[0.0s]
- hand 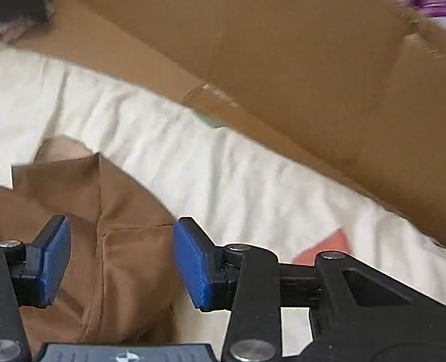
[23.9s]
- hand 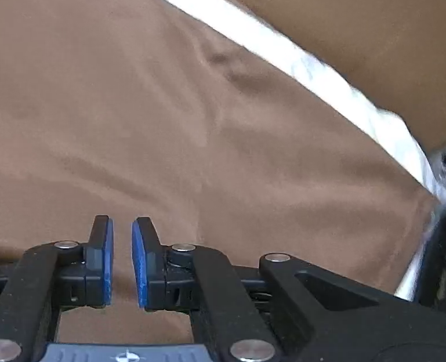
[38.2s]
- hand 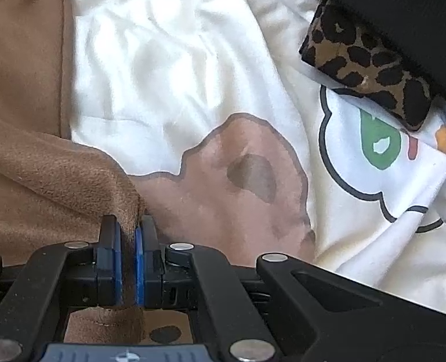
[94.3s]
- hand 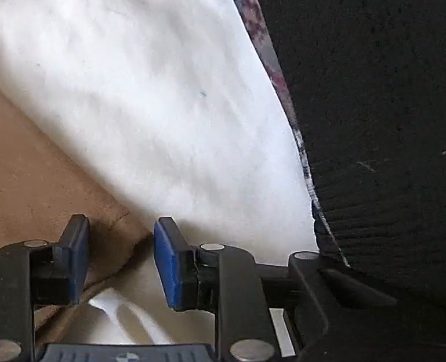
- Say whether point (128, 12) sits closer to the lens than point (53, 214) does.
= no
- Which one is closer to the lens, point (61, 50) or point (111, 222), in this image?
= point (111, 222)
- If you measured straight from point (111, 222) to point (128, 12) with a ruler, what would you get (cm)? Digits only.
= 10.4
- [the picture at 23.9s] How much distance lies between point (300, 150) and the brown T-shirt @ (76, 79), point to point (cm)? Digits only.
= 16.6
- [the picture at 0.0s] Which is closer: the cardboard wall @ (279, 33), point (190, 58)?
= cardboard wall @ (279, 33)
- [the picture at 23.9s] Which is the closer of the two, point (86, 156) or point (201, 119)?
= point (86, 156)
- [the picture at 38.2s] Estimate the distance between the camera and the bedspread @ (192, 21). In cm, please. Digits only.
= 24.8
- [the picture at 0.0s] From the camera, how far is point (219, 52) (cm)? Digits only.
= 52.8
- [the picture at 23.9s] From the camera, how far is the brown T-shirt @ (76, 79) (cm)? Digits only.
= 26.5
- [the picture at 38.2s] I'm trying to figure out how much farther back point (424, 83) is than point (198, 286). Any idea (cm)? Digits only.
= 16.6
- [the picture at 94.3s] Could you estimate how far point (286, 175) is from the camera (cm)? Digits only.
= 17.7
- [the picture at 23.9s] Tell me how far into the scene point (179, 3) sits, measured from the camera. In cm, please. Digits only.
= 32.7
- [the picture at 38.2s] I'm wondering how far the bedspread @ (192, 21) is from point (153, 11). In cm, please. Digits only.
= 2.8
